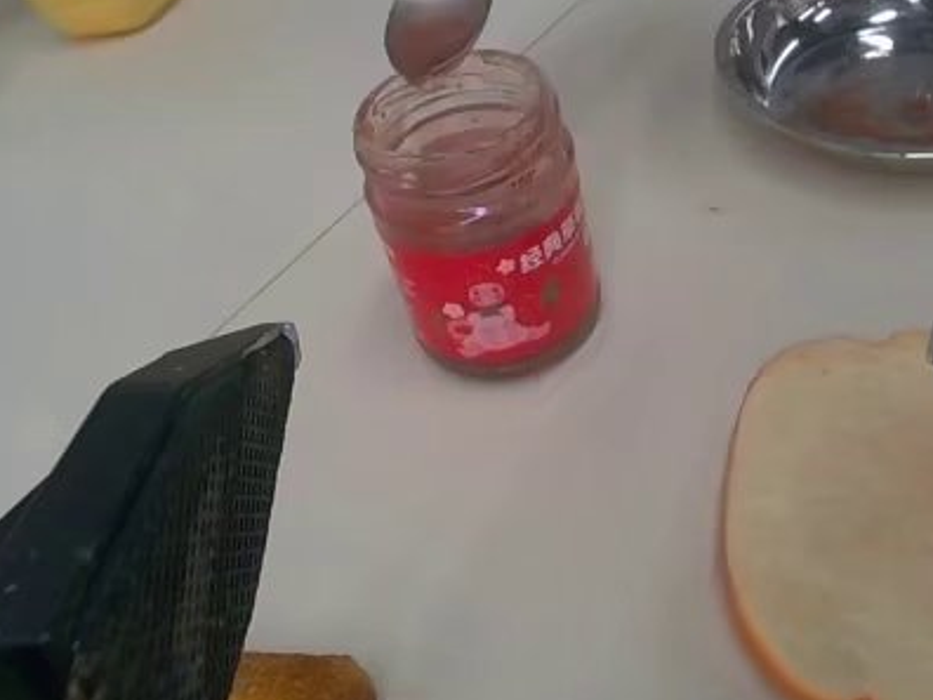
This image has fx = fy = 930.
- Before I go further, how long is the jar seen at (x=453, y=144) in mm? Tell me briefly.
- Approximately 84 mm.
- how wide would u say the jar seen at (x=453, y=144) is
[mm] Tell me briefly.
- roughly 52 mm
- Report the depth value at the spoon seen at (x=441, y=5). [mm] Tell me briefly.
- Maybe 233 mm.
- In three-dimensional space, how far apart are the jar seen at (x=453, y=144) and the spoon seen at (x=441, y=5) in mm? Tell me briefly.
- It's about 38 mm.
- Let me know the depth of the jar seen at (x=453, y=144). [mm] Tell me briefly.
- It's 222 mm away.
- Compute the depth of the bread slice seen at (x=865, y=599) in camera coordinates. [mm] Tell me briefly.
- Approximately 192 mm.
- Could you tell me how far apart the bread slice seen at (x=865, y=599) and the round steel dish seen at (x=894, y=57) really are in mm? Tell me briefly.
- roughly 229 mm
